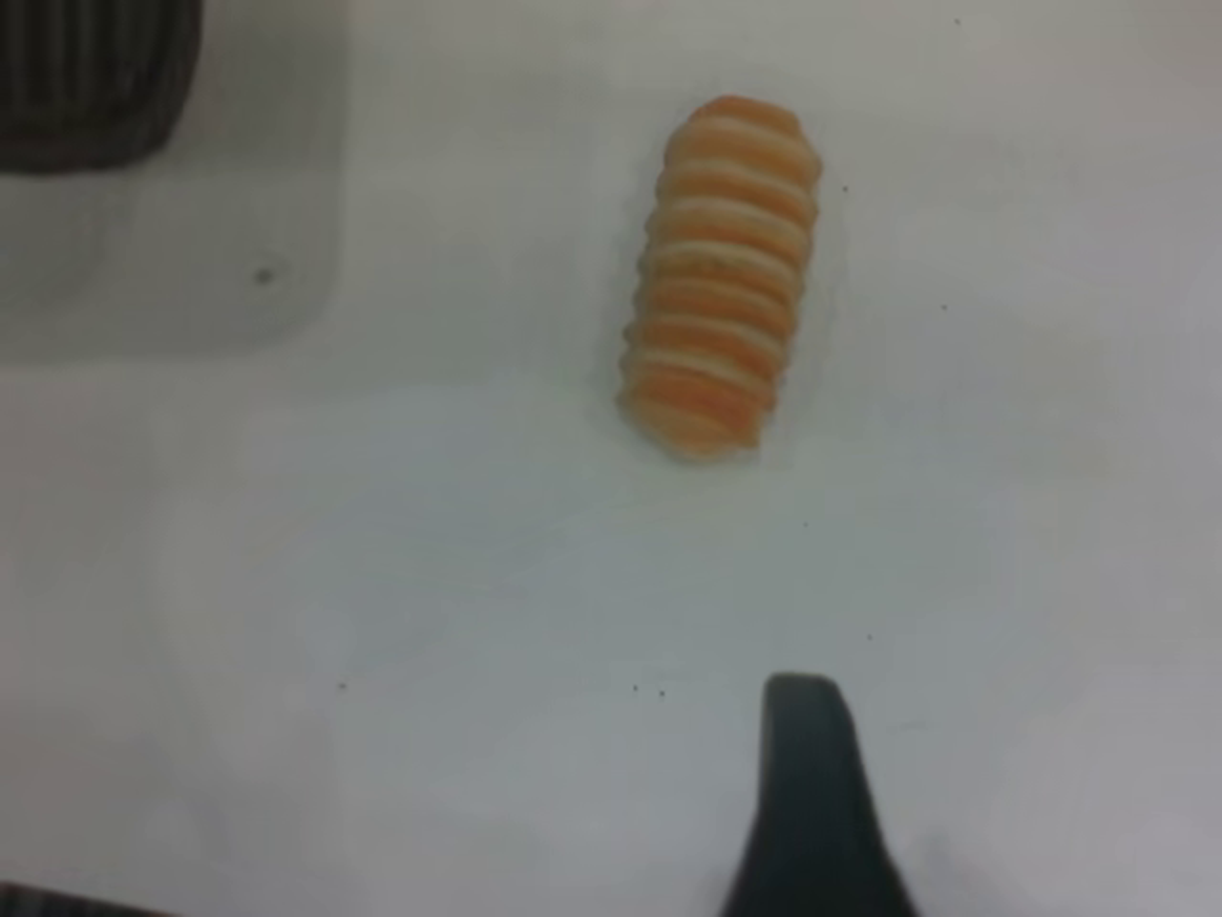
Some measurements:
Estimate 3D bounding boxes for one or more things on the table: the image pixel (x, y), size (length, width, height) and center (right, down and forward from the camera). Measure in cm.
1. orange ridged bread roll: [728, 255]; [14.1, 6.0, 4.2]; [4.3, -6.8, 45.1] cm

